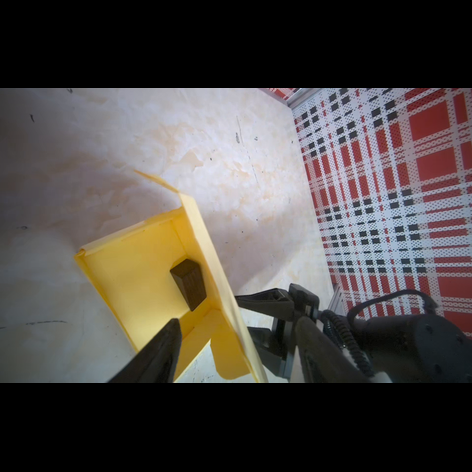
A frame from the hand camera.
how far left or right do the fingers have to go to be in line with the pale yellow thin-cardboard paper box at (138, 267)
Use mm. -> 117 mm to the left
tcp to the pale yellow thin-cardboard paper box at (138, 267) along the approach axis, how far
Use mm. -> Approx. 98 mm
